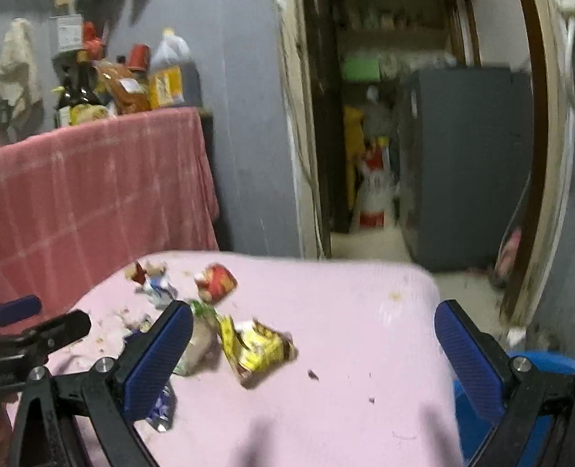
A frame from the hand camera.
The range from the camera to pixel (401, 200) is 139.3 cm.
The range from the camera to pixel (95, 142) is 35.3 cm.
The range from the camera to pixel (192, 190) is 61.8 cm.
